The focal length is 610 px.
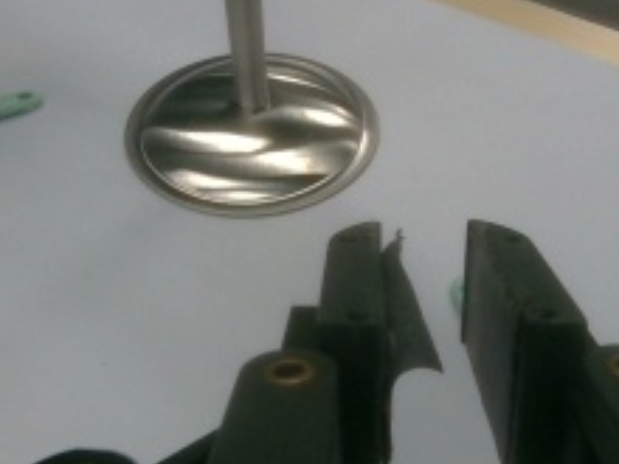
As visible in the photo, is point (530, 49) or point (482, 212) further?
point (530, 49)

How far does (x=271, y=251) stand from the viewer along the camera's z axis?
0.311 m

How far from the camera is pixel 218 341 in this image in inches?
10.92

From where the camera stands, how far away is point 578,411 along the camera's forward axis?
0.223ft

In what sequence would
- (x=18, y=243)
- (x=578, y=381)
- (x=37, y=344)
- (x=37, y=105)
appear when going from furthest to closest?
1. (x=37, y=105)
2. (x=18, y=243)
3. (x=37, y=344)
4. (x=578, y=381)

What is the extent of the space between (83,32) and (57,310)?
0.765ft

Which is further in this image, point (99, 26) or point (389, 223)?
point (99, 26)

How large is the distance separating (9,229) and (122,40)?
0.172 m

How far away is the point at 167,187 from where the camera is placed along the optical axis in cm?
33.5

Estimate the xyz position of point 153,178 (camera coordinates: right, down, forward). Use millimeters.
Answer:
(-83, -29, 339)

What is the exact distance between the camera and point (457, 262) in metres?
0.304

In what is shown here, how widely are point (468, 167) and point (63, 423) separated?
244mm

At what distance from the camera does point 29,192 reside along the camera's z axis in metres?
0.338

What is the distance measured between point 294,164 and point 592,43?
0.968ft

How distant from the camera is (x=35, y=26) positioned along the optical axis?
17.34 inches

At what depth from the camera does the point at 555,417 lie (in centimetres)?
7.3

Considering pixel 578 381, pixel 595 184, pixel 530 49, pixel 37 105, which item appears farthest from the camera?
pixel 530 49

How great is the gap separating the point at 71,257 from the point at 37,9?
0.778 feet

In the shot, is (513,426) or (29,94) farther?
(29,94)

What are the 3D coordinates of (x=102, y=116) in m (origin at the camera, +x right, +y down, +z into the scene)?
(-0.123, -0.069, 0.380)

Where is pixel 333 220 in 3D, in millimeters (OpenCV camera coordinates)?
(14, -6, 324)

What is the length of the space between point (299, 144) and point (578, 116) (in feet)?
0.608

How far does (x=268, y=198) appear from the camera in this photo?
0.328m
